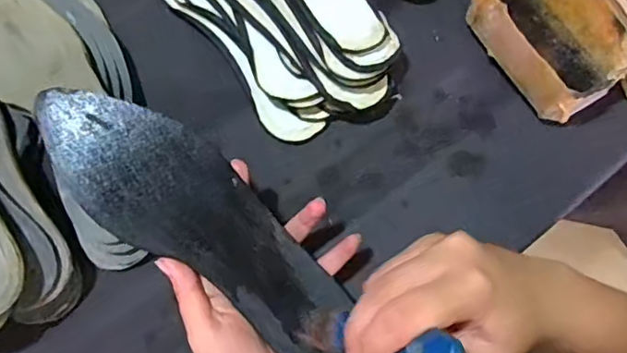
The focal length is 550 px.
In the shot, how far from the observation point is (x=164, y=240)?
34.8 centimetres

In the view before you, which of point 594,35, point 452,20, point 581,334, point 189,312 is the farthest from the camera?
point 452,20

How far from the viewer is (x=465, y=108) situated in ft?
1.47

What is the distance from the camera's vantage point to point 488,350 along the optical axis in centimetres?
26.4

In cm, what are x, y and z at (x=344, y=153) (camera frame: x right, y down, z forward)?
(2.6, -1.9, 44.8)

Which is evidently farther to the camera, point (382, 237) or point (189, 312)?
point (382, 237)

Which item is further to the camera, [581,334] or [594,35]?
[594,35]

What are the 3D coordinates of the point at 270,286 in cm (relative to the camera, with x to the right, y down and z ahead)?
(-2.8, 7.1, 36.3)

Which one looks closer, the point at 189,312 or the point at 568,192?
the point at 189,312

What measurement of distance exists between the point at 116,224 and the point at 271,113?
0.16m

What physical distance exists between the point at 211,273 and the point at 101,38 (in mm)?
235

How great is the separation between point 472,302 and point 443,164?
0.676 ft

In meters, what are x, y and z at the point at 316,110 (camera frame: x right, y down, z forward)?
(0.003, -0.054, 0.443)

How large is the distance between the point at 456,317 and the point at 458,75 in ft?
0.88

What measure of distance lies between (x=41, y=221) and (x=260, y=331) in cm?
17.3

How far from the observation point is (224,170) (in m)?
0.36

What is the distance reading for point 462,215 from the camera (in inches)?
16.63

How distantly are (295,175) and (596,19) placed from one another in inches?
10.46

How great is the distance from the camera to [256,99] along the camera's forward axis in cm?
45.5

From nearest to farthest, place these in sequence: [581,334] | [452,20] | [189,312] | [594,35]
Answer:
1. [581,334]
2. [189,312]
3. [594,35]
4. [452,20]

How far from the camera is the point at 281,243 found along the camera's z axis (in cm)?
36.7

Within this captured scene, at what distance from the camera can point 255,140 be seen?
1.476 ft

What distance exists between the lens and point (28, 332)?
408 millimetres
